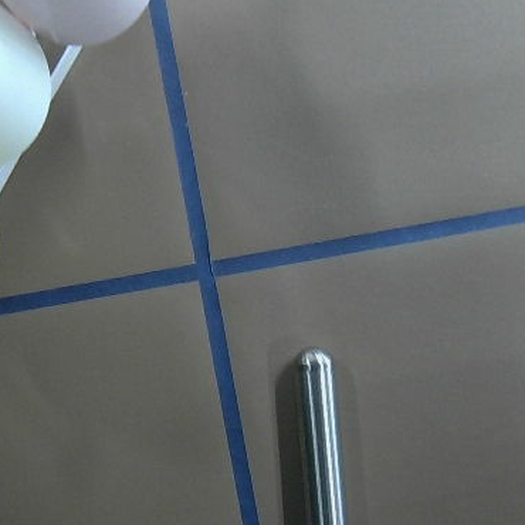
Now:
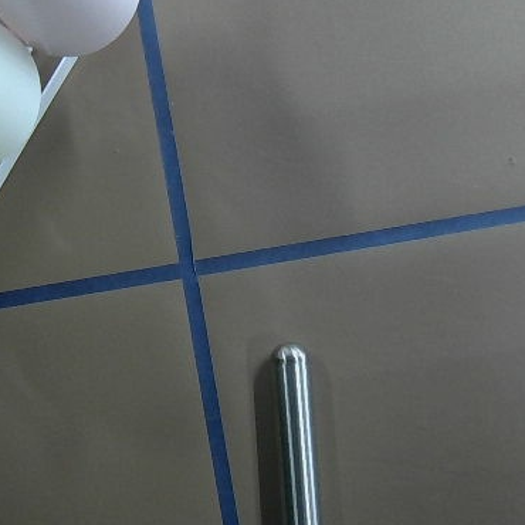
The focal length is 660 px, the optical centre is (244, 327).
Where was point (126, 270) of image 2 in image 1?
[140, 272]
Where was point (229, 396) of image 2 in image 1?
[249, 403]
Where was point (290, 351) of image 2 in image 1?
[314, 356]
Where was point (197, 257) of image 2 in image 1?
[215, 257]
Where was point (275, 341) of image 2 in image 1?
[298, 345]
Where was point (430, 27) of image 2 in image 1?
[458, 11]
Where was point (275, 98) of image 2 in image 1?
[296, 88]
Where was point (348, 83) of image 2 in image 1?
[372, 70]
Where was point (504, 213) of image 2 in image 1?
out of view
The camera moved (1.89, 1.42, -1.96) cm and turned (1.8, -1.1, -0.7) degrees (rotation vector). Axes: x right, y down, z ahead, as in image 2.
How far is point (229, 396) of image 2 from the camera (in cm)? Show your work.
In image 1: (249, 403)
Lens distortion: small
Without the rotation = (249, 403) rotated by (-1.8, 1.1, 0.7) degrees = (261, 424)
Shift in x = 261 - 229 = 32 px
Pixels from centre = 261 - 244 = 17 px
Depth = (focal length * move right - pixels from centre * move ahead) / shift = (660 * 1.89 - 17 * (-1.96)) / 32 = (1247.4 - (-33.32)) / 32 = 1280.72 / 32 = 40.0 cm
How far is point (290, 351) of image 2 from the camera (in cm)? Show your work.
In image 1: (314, 356)
Lens distortion: small
Without the rotation = (314, 356) rotated by (-1.8, 1.1, 0.7) degrees = (326, 378)
Shift in x = 326 - 290 = 36 px
Pixels from centre = 326 - 244 = 82 px
Depth = (focal length * move right - pixels from centre * move ahead) / shift = (660 * 1.89 - 82 * (-1.96)) / 36 = (1247.4 - (-160.72)) / 36 = 1408.12 / 36 = 39.1 cm
